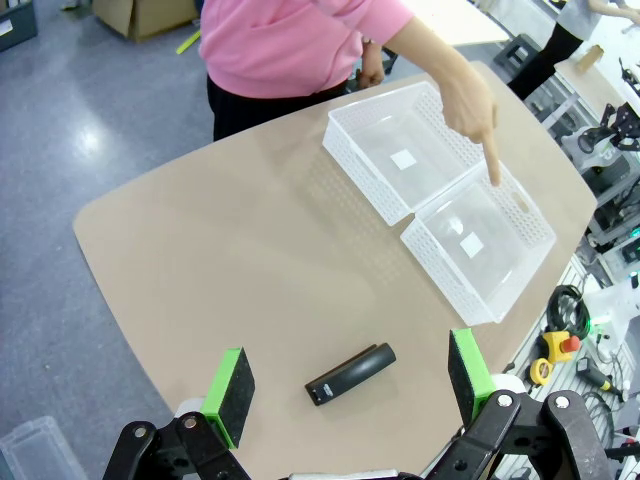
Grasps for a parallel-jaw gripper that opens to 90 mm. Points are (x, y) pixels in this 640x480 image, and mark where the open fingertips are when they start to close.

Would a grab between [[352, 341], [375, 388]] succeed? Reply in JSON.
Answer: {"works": true}

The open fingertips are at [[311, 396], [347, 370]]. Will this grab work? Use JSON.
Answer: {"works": false, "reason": "too_narrow"}

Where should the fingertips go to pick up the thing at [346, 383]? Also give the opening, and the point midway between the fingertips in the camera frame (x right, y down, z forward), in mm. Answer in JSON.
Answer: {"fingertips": [[338, 357], [356, 390]], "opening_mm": 52, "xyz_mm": [35, 171, 461]}

